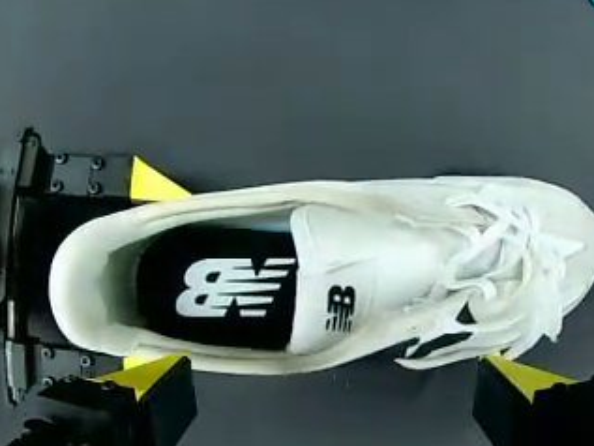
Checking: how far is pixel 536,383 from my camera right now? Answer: 0.082 m
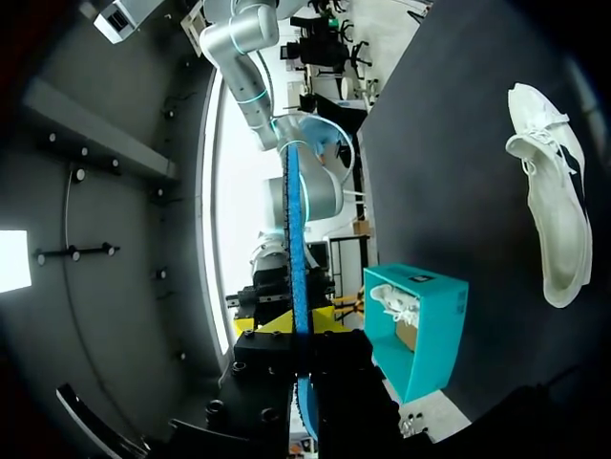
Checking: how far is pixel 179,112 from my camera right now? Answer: 2.756 m
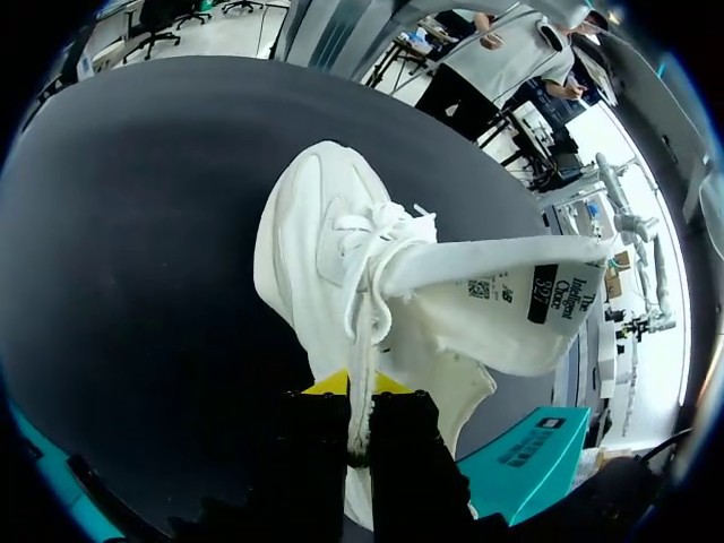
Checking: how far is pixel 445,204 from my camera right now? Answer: 0.357 m
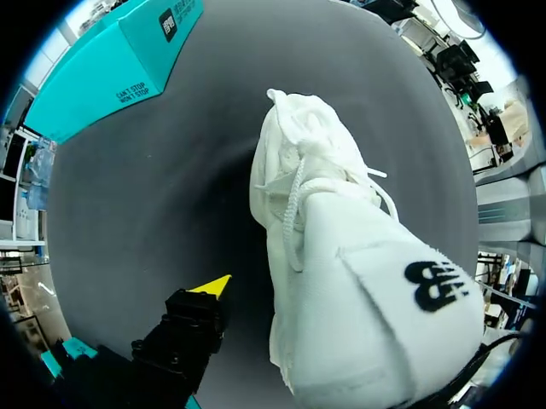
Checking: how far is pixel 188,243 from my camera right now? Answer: 0.162 m
